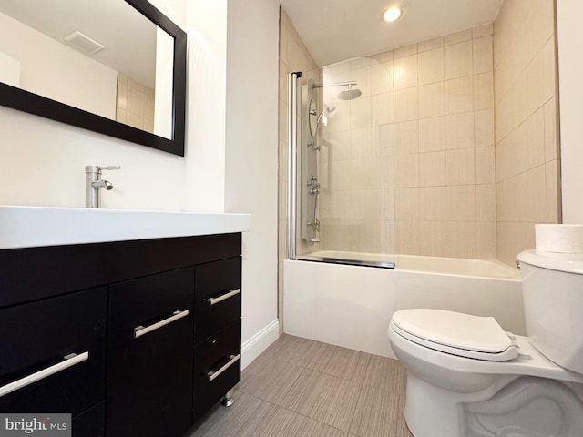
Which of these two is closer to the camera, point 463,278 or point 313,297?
point 463,278

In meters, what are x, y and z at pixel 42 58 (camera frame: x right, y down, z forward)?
(-0.90, -0.58, 0.88)

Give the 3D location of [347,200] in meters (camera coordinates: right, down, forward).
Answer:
(0.47, -0.15, 2.06)

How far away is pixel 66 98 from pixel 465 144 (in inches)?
104

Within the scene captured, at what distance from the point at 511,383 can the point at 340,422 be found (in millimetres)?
676

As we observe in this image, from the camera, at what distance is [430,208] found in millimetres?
2215

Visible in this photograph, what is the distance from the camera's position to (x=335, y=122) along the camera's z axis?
212 cm

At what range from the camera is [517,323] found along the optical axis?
1.30 m

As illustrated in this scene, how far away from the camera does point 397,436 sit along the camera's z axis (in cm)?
98

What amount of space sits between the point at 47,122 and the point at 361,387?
177 centimetres

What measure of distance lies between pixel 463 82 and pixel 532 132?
0.97 m

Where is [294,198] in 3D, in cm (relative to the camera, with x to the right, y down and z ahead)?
(3, -16, 197)

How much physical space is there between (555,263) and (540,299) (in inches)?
5.9

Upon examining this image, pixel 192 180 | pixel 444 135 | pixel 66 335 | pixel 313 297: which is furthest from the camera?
pixel 444 135

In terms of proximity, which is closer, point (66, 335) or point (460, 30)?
point (66, 335)

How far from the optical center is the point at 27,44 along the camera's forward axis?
85 cm

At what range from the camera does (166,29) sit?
4.09ft

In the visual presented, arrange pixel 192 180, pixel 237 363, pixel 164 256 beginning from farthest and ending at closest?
pixel 192 180 → pixel 237 363 → pixel 164 256

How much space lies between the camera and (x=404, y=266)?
2215mm

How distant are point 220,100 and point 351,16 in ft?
4.76

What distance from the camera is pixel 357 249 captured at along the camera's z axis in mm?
1907

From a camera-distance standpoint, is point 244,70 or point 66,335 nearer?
point 66,335

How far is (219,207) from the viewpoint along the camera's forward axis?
125cm
